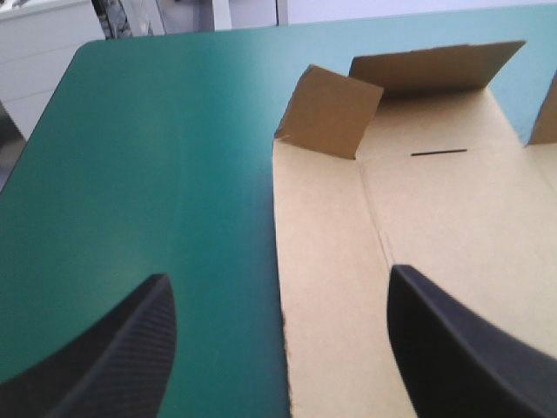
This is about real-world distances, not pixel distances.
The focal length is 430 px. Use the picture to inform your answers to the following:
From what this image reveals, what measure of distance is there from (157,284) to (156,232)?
1.071ft

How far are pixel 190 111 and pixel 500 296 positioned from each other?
1.318 ft

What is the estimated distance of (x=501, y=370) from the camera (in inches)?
2.71

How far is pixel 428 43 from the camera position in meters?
0.641

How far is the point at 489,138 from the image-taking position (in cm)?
48.6

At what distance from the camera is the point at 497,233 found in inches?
15.56

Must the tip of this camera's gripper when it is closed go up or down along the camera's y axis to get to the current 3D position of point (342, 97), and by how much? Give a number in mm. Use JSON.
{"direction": "up", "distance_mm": 120}

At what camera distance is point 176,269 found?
39.0 centimetres

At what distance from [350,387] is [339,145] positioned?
24.1cm

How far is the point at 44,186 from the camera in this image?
0.473m

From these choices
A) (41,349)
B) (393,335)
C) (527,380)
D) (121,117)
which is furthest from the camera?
(121,117)

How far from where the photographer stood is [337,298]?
0.357 metres

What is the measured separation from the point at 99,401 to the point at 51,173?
472 millimetres

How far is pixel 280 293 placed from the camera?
357 mm

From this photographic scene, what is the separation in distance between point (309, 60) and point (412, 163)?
0.807ft

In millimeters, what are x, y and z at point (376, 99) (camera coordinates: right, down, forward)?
(100, -87, 427)

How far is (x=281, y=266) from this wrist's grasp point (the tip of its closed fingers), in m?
0.256

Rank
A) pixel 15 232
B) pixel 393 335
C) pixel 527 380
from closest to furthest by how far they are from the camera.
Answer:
pixel 527 380 < pixel 393 335 < pixel 15 232

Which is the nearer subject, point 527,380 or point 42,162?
point 527,380

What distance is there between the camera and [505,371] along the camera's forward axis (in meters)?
0.068

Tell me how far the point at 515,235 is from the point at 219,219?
275 millimetres

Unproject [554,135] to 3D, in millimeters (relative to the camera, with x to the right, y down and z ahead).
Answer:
(301, -56, 468)

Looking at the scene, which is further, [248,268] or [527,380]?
[248,268]

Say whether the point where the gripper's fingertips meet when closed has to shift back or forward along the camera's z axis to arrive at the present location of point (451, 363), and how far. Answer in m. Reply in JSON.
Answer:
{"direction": "back", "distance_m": 0.039}

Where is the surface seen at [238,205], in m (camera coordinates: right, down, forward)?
(-0.038, 0.019, 0.438)

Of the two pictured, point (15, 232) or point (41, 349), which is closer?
point (41, 349)

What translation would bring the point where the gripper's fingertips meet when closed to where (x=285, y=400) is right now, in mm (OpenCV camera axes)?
(6, 120, 190)
